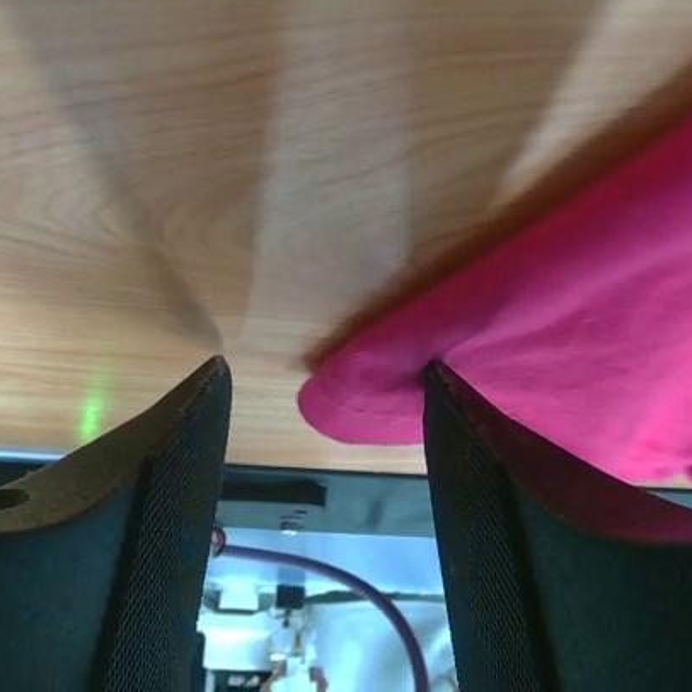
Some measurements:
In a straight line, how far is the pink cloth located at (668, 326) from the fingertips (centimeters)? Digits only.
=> 7.1
